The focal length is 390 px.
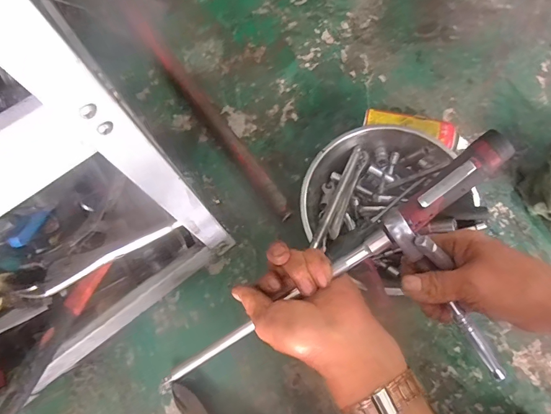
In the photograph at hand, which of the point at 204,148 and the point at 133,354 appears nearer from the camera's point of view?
the point at 133,354

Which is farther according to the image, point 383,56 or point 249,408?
point 383,56

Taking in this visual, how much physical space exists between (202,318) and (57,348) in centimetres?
19.8

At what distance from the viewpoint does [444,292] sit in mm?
289

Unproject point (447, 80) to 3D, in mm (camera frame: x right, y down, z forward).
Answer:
(342, -252, 734)

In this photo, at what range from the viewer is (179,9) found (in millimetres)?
830

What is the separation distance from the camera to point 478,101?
0.714 m

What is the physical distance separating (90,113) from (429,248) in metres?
0.248

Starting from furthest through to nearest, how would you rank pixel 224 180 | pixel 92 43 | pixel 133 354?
pixel 92 43, pixel 224 180, pixel 133 354

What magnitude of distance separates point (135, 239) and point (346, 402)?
1.096 feet

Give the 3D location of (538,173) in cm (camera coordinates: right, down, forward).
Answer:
(44.0, -5.6, 60.8)

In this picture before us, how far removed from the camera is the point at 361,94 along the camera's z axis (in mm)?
751

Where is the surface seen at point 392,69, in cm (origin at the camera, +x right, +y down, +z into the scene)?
(23.8, -28.0, 76.0)

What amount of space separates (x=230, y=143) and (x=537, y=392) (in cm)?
64.4

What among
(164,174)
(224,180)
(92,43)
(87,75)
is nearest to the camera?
(87,75)

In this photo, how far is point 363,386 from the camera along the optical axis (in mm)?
269

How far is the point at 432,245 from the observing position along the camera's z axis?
283mm

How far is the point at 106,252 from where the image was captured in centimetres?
50.0

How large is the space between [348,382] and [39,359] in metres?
0.409

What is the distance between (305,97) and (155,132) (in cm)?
29.3

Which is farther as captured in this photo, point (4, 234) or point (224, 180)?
point (224, 180)

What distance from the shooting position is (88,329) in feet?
1.731

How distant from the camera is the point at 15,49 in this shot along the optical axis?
198 mm
